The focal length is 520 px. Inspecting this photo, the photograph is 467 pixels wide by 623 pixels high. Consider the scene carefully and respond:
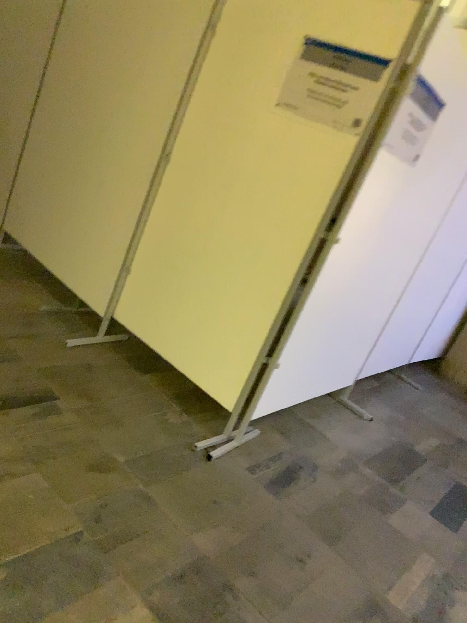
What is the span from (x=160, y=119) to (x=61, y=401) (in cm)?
140

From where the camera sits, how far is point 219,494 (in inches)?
79.6

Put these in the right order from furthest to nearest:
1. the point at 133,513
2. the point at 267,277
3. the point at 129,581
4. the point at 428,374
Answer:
the point at 428,374, the point at 267,277, the point at 133,513, the point at 129,581

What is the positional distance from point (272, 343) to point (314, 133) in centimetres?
88

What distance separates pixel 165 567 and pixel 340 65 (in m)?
1.91

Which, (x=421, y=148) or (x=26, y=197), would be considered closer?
(x=421, y=148)

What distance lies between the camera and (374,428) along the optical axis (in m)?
3.19

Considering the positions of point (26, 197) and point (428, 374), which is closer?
point (26, 197)

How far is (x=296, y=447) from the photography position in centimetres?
259

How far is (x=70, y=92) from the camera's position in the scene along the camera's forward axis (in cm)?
298

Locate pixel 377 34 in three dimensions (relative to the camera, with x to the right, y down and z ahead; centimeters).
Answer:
(54, -102, 195)

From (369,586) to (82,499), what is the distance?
1075 mm

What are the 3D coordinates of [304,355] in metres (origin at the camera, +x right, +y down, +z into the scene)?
(0.34, 0.24, 2.49)

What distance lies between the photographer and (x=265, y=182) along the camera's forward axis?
2240 millimetres

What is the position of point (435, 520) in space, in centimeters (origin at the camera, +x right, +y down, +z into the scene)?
(98, 104, 249)

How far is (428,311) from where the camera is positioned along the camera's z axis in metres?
3.98

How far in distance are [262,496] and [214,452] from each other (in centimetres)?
28

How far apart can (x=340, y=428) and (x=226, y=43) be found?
6.93 ft

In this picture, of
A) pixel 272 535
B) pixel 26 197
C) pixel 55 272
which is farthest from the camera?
pixel 26 197

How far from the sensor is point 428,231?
116 inches

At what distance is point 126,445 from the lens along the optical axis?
6.80ft

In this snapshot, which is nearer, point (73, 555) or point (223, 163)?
point (73, 555)

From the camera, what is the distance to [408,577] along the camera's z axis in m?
2.01
